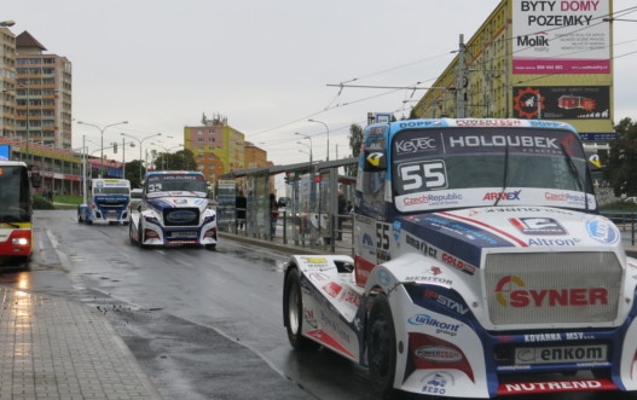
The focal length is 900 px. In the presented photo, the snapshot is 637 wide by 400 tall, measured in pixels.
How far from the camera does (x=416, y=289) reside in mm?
6910

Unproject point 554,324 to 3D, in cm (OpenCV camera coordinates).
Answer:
(178, 94, 677)

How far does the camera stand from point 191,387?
26.8ft

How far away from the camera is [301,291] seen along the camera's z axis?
388 inches

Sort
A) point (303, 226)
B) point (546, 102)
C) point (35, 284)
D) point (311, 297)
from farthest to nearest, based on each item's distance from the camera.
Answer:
point (546, 102), point (303, 226), point (35, 284), point (311, 297)

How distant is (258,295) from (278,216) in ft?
58.1

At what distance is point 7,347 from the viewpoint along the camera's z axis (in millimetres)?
9584

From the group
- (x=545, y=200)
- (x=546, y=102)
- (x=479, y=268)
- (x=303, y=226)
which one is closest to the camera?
(x=479, y=268)

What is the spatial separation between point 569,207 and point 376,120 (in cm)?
384

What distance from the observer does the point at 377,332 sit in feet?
24.6

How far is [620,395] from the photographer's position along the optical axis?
7.59 metres

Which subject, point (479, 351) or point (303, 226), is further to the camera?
point (303, 226)

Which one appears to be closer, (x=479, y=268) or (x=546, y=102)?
(x=479, y=268)

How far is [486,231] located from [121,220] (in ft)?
157

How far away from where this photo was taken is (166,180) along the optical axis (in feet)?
99.8

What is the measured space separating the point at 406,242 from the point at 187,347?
12.4 ft

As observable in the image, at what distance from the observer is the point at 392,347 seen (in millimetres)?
7141

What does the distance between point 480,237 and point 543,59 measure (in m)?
59.8

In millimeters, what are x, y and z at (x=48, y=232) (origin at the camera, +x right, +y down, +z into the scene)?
(-11999, 1453, 40148)

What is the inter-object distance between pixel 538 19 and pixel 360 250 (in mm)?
61258

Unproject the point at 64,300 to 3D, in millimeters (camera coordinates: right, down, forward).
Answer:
(-4101, 1621, 14573)

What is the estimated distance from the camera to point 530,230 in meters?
6.98
